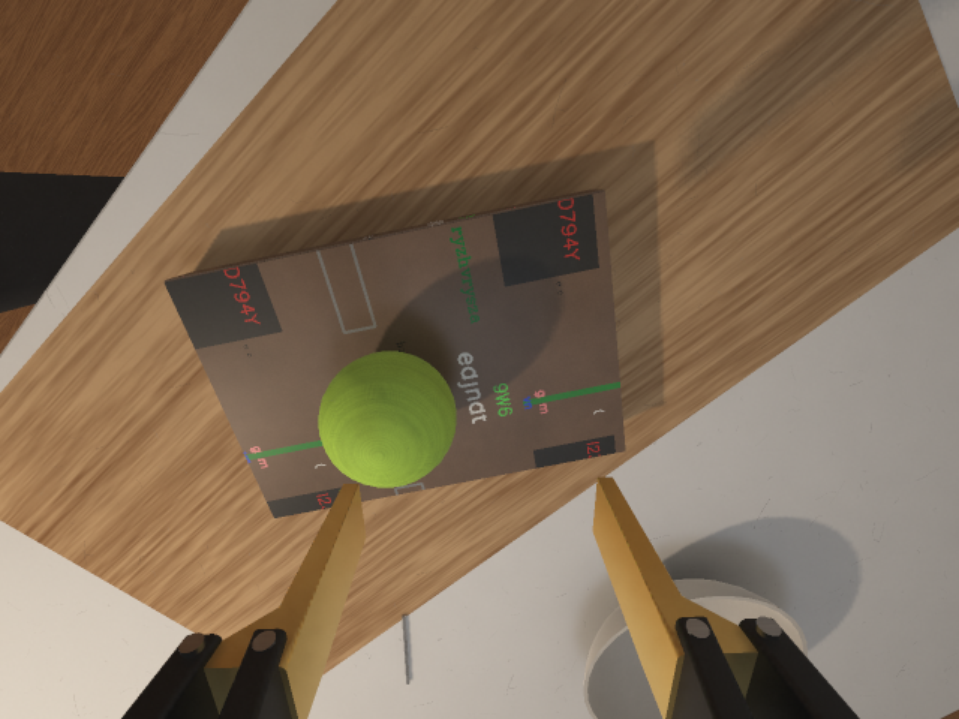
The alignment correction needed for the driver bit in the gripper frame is 2 in to the left and 10 in down.
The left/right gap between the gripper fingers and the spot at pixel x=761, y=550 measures 9 in to the right.
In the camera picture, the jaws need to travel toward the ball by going up.
